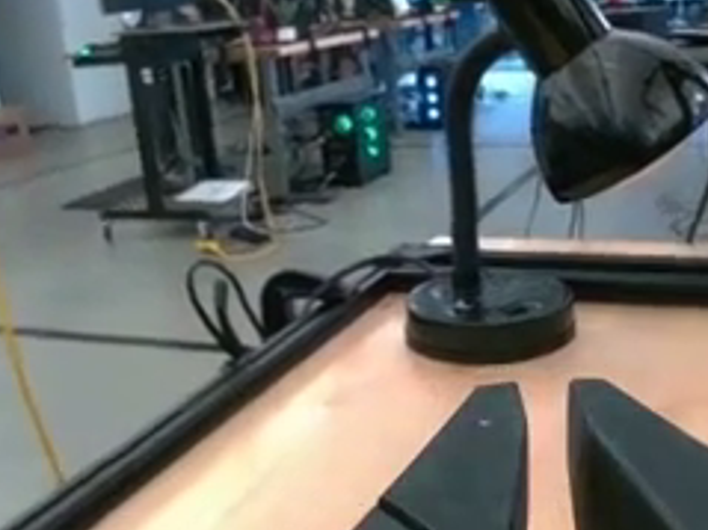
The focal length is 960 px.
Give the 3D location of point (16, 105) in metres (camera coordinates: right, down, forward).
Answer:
(-2.227, -1.067, 6.590)

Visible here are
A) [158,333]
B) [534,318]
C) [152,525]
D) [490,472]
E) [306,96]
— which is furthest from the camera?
[306,96]

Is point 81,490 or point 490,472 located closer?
point 490,472

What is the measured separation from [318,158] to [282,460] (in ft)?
15.560

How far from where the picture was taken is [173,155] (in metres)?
4.913

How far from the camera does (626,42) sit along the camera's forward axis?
58.2 centimetres

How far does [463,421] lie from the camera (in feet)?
0.301

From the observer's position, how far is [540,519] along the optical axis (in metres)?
0.472

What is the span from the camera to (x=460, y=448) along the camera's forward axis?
8.6 cm

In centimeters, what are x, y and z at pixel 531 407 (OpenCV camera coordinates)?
(11.2, 8.8, 59.2)

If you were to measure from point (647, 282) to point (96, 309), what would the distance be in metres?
3.217

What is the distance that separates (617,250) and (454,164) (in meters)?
0.211

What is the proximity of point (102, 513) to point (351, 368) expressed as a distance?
21.6 cm

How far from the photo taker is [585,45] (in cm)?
58.0

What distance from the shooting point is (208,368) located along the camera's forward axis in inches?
118.52

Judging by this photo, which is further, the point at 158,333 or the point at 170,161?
the point at 170,161

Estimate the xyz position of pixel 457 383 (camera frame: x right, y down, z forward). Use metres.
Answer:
(0.070, 0.079, 0.639)

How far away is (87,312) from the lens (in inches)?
145.70

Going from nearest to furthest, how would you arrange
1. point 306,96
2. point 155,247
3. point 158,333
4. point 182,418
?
point 182,418 < point 158,333 < point 155,247 < point 306,96

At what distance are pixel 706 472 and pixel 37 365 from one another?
10.859 ft

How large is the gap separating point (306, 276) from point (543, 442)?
303mm

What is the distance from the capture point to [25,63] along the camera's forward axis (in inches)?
256.13

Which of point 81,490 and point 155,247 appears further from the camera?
point 155,247
